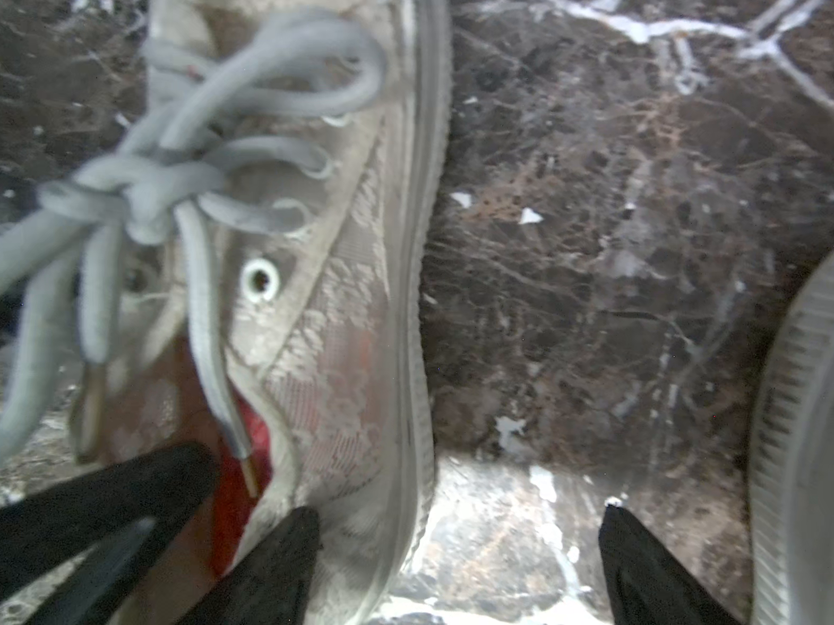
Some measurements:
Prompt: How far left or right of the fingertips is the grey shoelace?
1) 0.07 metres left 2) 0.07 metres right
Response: 1

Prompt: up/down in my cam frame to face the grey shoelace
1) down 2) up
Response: 2

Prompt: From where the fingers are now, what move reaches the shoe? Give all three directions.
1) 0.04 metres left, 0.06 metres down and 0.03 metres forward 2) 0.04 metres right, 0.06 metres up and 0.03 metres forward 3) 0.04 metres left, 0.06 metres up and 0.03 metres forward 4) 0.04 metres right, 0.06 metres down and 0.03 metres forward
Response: 3

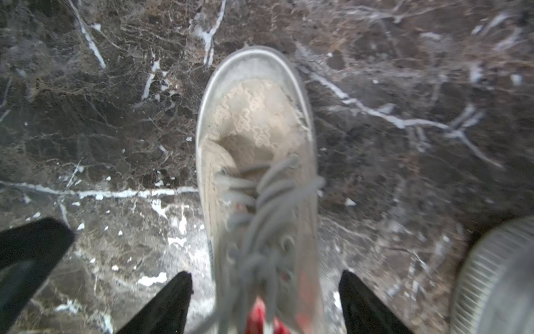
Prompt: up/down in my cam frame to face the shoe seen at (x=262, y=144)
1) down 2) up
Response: 2

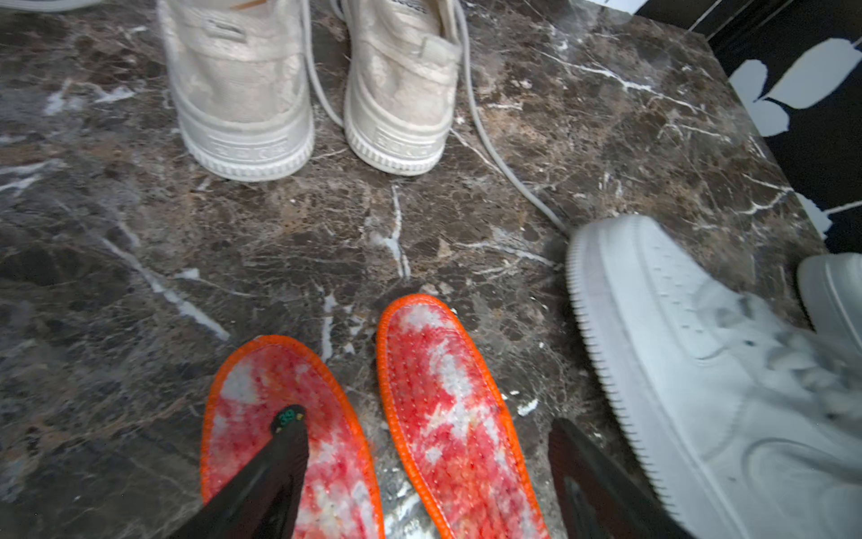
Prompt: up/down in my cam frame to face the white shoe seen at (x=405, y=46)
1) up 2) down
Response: 1

